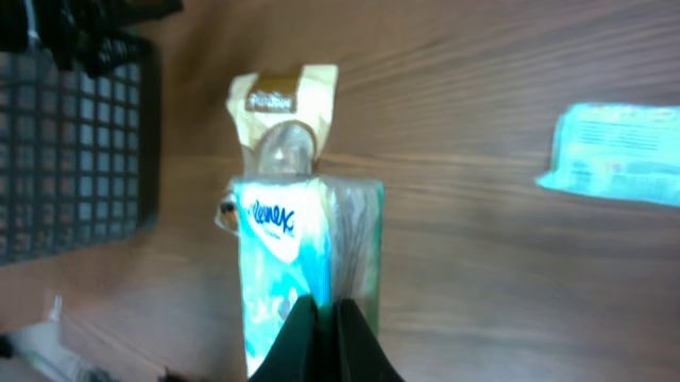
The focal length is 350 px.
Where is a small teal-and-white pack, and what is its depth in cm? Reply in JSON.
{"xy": [617, 138], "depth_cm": 26.1}
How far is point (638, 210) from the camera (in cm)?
27.5
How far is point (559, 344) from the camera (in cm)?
30.2
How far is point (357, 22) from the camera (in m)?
0.40
